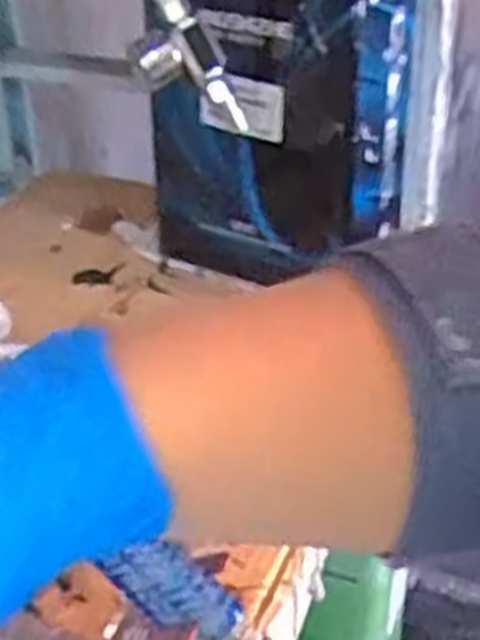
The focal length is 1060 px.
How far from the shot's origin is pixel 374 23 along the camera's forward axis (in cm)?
65.8

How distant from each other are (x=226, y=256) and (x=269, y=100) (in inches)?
5.46

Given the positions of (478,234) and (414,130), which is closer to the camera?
(478,234)

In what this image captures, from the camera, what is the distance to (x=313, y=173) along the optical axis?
73.5 centimetres

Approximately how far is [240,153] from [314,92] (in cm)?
7.2

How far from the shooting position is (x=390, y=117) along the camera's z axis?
71.4cm

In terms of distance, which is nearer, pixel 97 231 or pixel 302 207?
pixel 302 207

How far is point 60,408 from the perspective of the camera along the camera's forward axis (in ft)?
0.82

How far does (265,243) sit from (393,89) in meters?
0.14

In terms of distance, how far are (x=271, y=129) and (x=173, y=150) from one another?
0.09 m

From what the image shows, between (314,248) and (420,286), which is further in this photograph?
(314,248)

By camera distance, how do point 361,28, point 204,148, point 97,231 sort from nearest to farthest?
point 361,28 → point 204,148 → point 97,231

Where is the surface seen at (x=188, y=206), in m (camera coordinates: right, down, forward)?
(-0.038, -0.084, 0.781)

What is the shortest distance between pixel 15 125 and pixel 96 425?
2.466 feet

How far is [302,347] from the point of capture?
0.890 ft

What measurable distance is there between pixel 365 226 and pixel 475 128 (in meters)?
0.87

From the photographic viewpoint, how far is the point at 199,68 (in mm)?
609

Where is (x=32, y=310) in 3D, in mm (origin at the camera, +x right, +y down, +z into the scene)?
(-150, -7, 762)

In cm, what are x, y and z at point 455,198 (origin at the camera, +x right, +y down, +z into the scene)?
(31.8, -18.1, 159.0)

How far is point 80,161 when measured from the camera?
1261 millimetres

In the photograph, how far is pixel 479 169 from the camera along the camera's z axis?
5.144 feet

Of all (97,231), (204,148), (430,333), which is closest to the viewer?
(430,333)

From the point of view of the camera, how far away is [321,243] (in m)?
0.77
